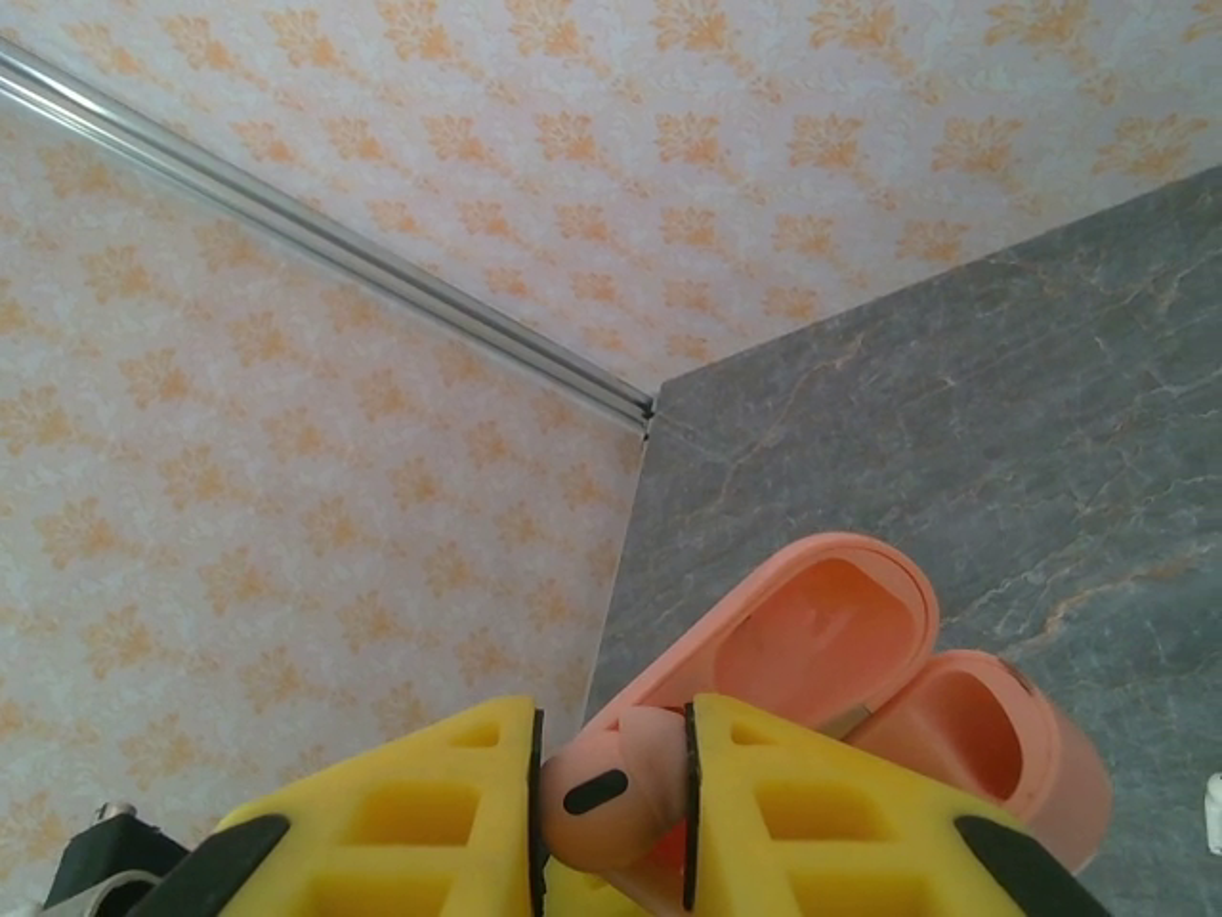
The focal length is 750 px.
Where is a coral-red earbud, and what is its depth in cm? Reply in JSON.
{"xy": [615, 789], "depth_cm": 8.2}
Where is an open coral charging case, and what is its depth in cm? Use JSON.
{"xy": [869, 660], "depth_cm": 9.3}
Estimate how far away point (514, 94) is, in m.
0.529
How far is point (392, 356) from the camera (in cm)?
77.1
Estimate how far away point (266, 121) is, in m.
0.619
